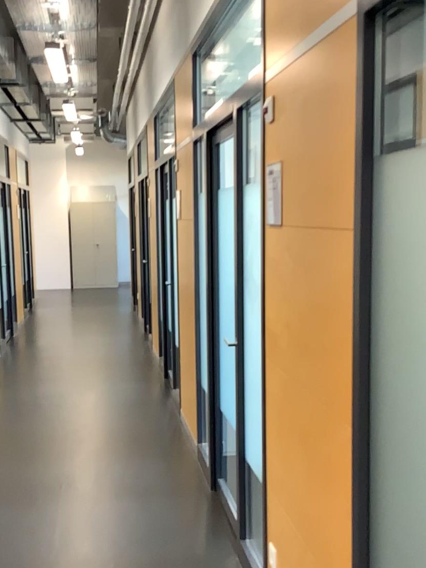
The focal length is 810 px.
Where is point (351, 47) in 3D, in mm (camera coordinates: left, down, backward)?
(-324, -554, -1972)

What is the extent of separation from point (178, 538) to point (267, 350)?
154 centimetres

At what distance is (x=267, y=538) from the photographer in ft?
9.78

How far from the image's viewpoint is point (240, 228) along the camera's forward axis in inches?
167

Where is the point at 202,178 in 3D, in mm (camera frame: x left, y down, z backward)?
(65, -601, -4670)

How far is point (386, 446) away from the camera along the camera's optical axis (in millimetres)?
1893

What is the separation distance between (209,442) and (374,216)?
312cm

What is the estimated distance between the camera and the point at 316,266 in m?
2.37

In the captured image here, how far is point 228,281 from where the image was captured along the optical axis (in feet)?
14.4

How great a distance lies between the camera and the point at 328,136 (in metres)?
2.20

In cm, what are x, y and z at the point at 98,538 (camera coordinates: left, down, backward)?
(57, 127, -398)

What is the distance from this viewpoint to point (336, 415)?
218cm

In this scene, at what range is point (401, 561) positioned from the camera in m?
1.78

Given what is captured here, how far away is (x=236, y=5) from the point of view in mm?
3883
